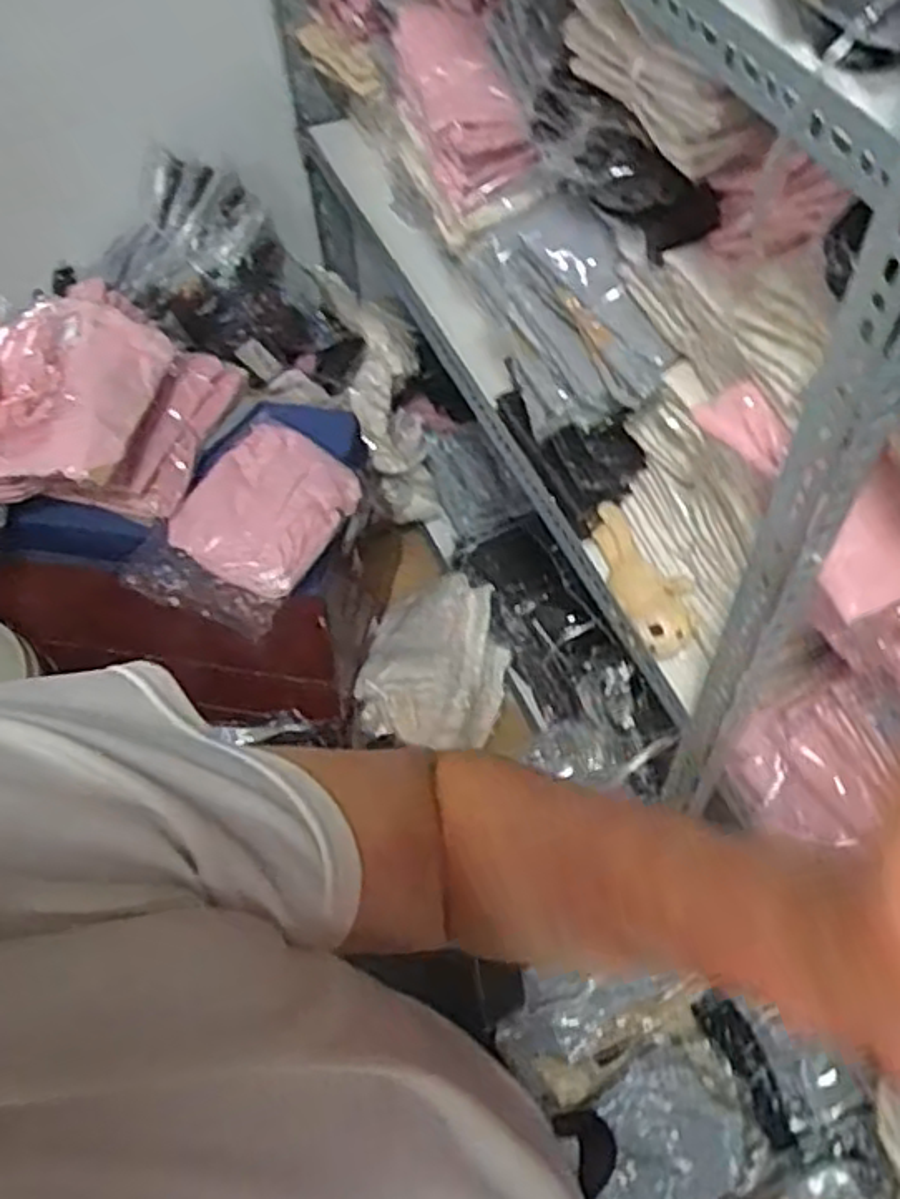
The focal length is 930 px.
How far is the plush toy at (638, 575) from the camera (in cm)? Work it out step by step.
Edges: (598, 511), (686, 645)
Actual span ≈ 17.7 cm
Apparent span = √((686 − 598)² + (645 − 511)²) = 160 px
Distance = focal length × actual span / apparent span = 930 × 17.7 / 160 = 102.9 cm
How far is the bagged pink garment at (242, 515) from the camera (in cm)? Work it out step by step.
Edges: (301, 432), (173, 608)
Actual span ≈ 31.5 cm
Apparent span = √((301 − 173)² + (608 − 432)²) = 218 px
Distance = focal length × actual span / apparent span = 930 × 31.5 / 218 = 134.4 cm
